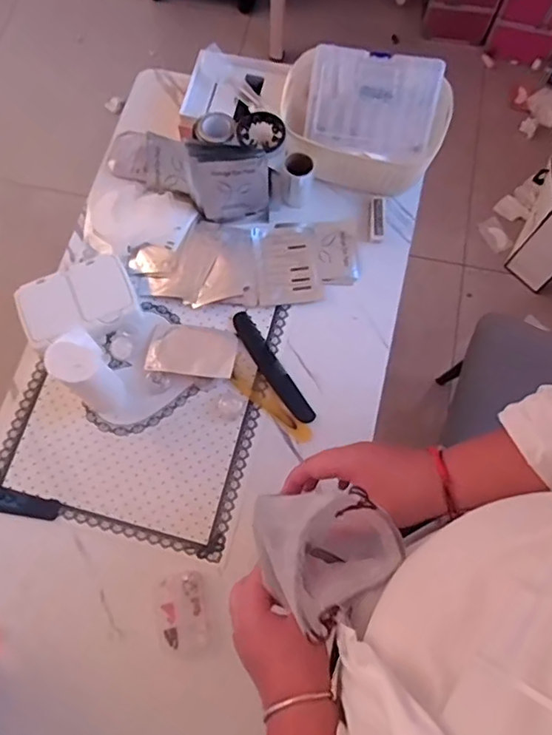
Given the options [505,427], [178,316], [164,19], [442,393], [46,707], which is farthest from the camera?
[164,19]

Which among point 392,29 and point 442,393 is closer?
point 442,393

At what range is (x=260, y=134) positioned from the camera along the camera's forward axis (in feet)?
2.230

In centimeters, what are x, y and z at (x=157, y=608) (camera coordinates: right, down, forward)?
(-12.9, 26.3, 60.0)

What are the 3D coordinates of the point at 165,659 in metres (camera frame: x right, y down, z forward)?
(-0.118, 0.312, 0.587)

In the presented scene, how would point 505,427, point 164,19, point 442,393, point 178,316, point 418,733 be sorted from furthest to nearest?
point 164,19, point 442,393, point 178,316, point 505,427, point 418,733

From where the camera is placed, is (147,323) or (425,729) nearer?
(425,729)

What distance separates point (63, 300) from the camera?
0.679 m

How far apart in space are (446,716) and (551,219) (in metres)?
1.329

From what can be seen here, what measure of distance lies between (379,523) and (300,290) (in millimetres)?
348

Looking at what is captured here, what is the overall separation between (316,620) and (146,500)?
0.286 metres

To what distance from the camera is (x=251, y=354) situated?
691 millimetres

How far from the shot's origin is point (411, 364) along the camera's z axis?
1434 mm

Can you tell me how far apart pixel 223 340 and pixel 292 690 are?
0.393 m

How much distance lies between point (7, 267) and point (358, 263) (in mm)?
1363

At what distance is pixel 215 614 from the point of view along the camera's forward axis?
1.960 feet

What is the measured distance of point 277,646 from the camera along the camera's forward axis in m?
0.458

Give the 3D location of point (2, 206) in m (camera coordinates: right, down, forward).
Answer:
(-0.799, -0.470, 1.609)

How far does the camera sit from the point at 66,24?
1.731 meters

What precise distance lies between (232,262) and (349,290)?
15.7 centimetres

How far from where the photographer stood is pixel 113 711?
0.575 meters

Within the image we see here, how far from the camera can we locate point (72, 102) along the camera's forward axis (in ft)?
6.013

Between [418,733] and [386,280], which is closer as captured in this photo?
[418,733]
